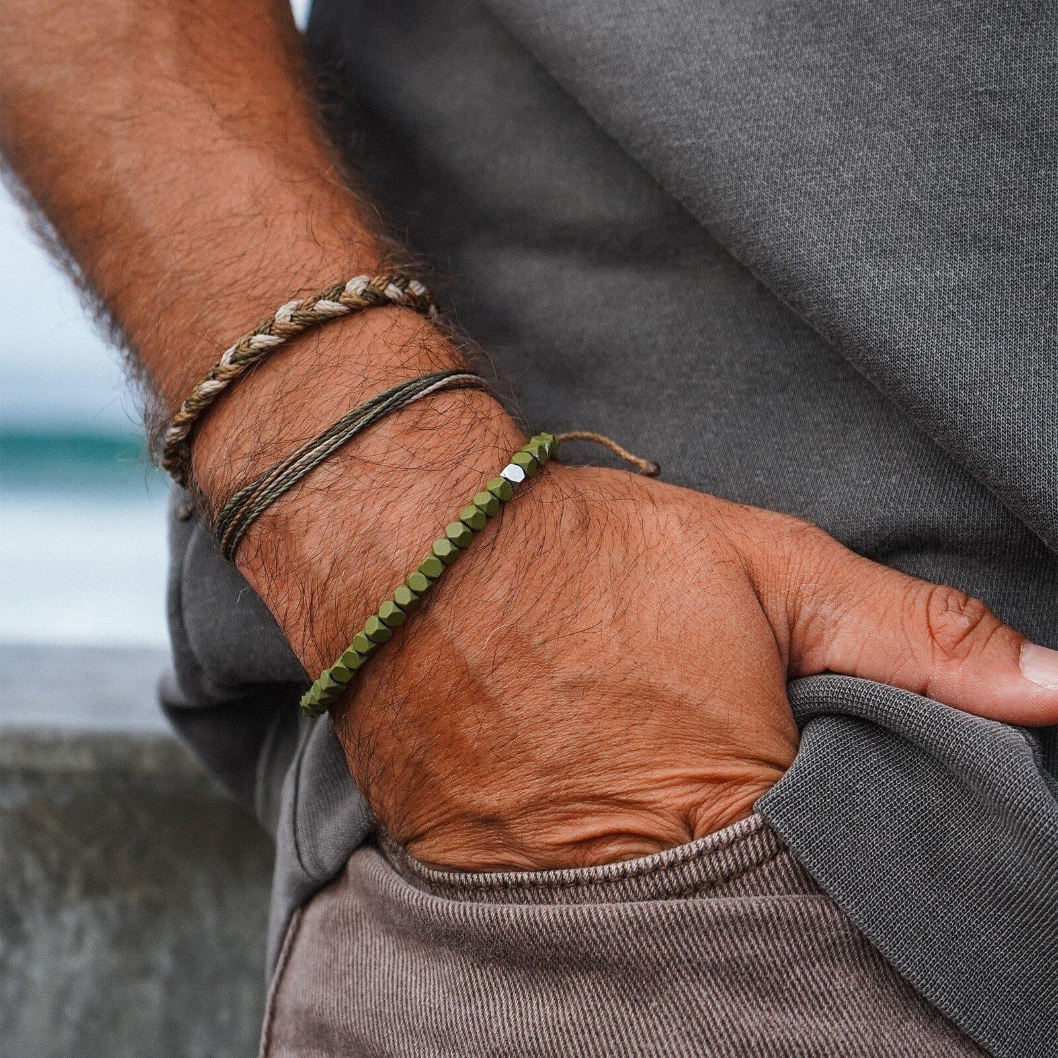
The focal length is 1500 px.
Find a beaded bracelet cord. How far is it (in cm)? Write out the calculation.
Location: (444, 558)
Opposite edges: (301, 701), (584, 431)
Span in pixels = √((584 − 301)² + (701 − 431)²) = 391 px
True span ≈ 6.8 cm
Depth = focal length × true span / span in pixels = 1500 × 6.8 / 391 = 26.1 cm
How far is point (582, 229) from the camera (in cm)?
31.4
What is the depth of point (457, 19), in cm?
32.8
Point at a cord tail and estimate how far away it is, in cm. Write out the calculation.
Location: (613, 447)
Opposite edges: (557, 434), (660, 470)
Span in pixels = √((660 − 557)² + (470 − 434)²) = 109 px
True span ≈ 2.1 cm
Depth = focal length × true span / span in pixels = 1500 × 2.1 / 109 = 28.9 cm
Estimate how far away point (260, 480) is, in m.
0.269
